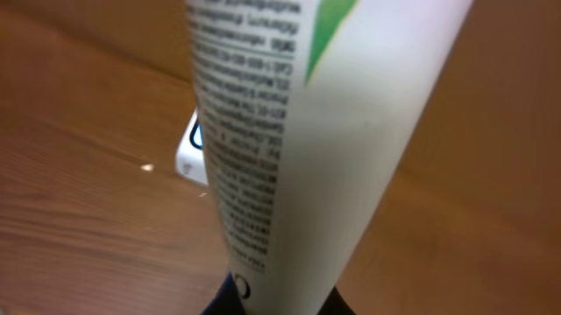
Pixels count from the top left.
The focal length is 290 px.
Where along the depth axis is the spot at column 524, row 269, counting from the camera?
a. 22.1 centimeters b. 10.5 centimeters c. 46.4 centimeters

c.

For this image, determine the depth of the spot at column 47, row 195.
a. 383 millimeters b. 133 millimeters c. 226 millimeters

a.

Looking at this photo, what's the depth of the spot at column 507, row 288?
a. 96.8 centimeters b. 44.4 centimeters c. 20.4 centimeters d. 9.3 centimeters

b.

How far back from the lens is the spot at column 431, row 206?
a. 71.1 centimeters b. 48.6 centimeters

b.

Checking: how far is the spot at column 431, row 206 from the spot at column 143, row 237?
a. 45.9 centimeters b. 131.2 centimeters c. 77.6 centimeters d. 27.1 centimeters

a.

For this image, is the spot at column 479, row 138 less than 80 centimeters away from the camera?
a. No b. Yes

b.

